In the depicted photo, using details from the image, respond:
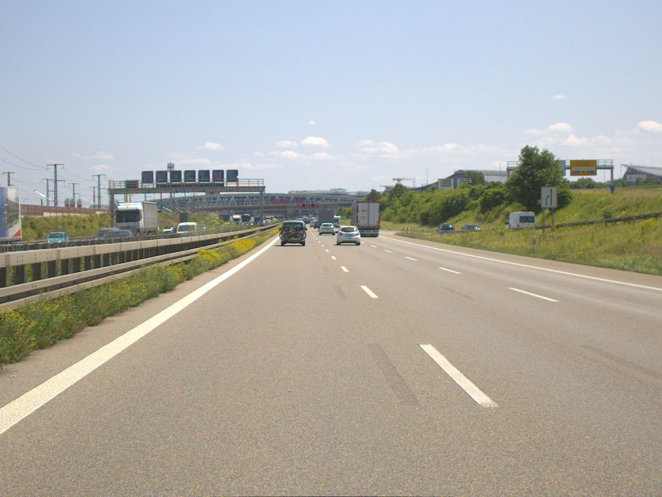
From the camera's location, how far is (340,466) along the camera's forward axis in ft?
29.7

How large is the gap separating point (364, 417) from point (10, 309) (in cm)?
588

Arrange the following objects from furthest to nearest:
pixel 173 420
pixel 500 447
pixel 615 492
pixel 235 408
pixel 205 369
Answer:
pixel 205 369, pixel 235 408, pixel 173 420, pixel 500 447, pixel 615 492

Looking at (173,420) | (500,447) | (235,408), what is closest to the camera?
(500,447)

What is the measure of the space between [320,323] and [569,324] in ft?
12.9

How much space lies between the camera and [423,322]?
22.4 m

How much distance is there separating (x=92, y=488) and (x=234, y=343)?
32.5ft

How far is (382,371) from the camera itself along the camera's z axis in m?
14.8

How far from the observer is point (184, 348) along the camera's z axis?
17.3m

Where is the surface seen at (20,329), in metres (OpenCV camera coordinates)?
(-3.44, 0.89, 15.70)

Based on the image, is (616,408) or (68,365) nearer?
(616,408)

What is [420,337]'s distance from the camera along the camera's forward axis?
19.2m

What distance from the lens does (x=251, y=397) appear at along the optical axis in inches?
492

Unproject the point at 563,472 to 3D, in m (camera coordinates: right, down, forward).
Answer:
(1.45, 1.38, 8.83)

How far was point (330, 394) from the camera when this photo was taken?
12724mm

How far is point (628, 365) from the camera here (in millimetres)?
15644

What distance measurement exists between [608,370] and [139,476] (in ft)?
25.3

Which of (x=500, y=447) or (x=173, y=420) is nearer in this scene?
(x=500, y=447)

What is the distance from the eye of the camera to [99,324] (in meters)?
20.4

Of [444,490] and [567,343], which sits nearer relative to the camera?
[444,490]

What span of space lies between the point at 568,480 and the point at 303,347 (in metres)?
9.14

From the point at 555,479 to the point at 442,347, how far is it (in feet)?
29.8

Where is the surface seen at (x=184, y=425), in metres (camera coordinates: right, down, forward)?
(-1.10, 1.33, 10.70)
